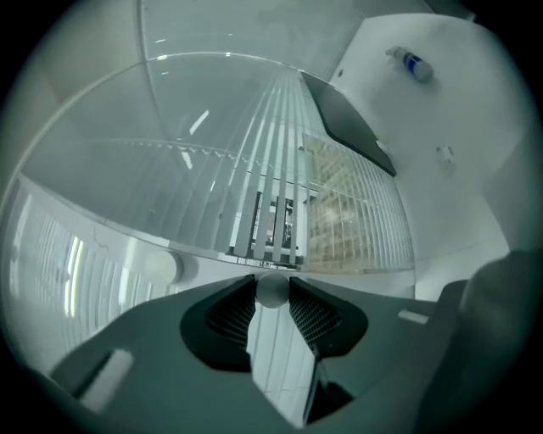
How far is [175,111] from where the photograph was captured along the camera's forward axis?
19.9 centimetres

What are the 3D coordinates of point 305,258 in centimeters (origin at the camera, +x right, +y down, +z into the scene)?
(4.1, 5.2, 14.8)

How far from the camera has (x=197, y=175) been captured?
0.157 m

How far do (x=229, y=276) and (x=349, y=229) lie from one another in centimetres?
18.1

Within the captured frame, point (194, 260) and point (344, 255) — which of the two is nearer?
point (194, 260)

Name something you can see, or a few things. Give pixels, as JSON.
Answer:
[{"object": "small round white knob", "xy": [272, 286]}]

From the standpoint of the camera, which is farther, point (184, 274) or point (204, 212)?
point (204, 212)

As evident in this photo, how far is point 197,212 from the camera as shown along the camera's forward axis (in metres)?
0.139

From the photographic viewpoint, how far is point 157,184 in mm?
137

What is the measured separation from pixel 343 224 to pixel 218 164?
208mm

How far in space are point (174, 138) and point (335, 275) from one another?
328 millimetres

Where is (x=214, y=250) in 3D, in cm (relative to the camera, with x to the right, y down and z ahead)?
(-6.1, 3.8, 12.8)

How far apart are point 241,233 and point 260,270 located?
0.154 ft

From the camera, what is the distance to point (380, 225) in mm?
210

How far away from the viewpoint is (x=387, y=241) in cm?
20.1

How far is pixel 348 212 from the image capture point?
0.194 m

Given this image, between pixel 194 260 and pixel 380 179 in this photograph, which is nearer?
pixel 194 260

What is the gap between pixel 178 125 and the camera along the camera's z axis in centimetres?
18.5
